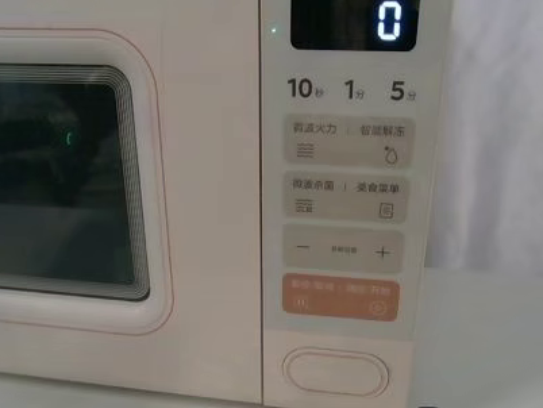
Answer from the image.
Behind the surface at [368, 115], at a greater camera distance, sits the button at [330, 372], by 1.8 inches.
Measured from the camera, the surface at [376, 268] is 10.2 inches away.
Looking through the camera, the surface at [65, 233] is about 11.6 inches away.
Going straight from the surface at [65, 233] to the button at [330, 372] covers 6.4 inches.
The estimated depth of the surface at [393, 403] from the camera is 11.1 inches.
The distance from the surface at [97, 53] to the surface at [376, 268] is 6.5 inches.
